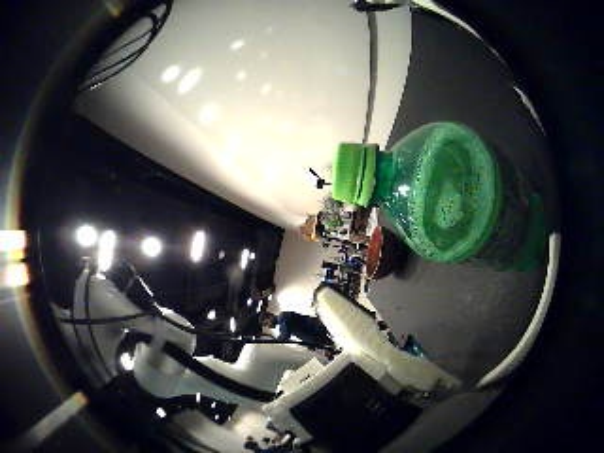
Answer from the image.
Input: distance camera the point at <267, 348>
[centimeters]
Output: approximately 27.4 cm
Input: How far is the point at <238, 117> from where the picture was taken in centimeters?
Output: approximately 81.5 cm
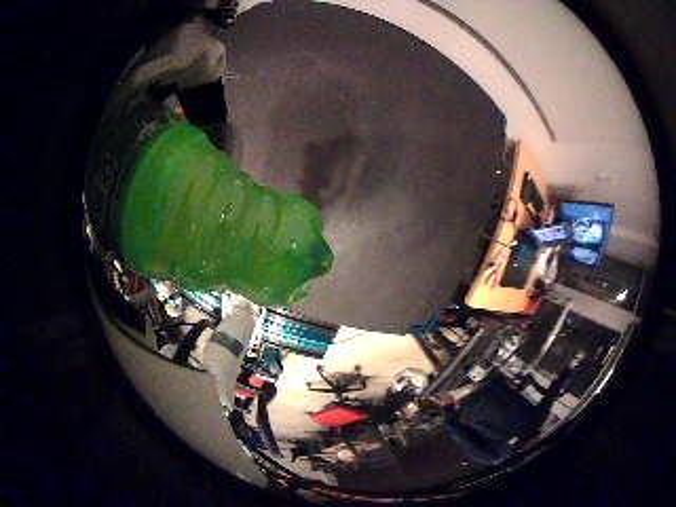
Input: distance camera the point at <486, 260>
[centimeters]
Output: approximately 52.7 cm
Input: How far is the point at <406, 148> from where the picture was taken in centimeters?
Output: approximately 35.7 cm
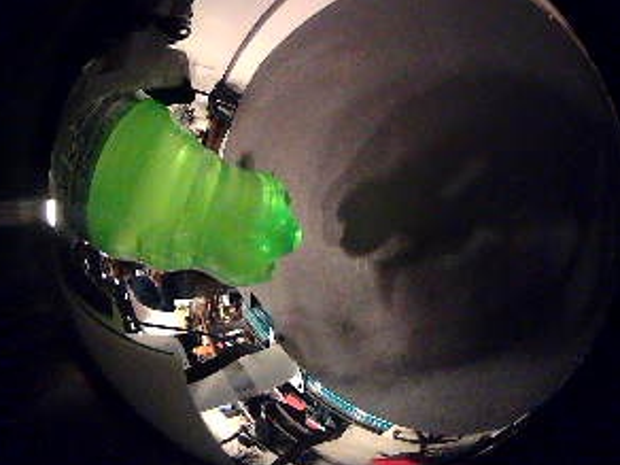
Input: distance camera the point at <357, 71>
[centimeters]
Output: approximately 13.2 cm
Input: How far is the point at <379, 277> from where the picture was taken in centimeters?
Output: approximately 12.5 cm
